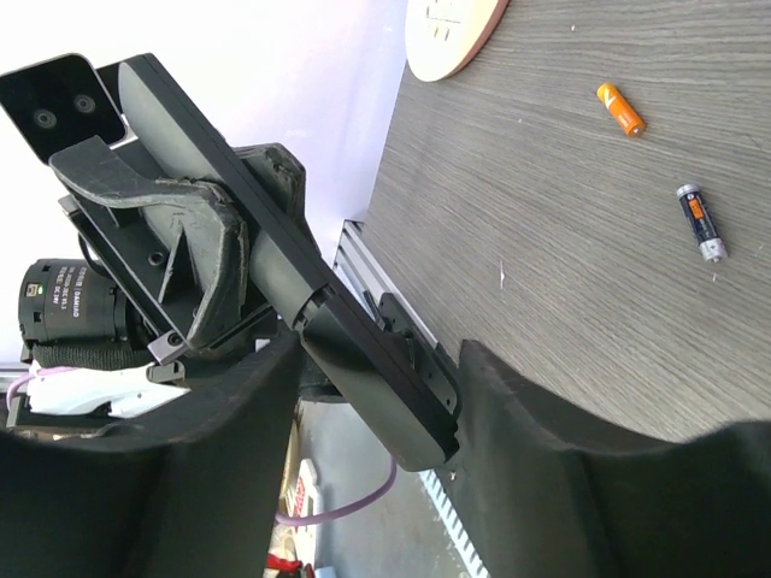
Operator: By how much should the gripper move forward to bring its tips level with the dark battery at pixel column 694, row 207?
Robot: 10.1cm
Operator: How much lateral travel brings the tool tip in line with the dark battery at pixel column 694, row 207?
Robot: Right 15.7cm
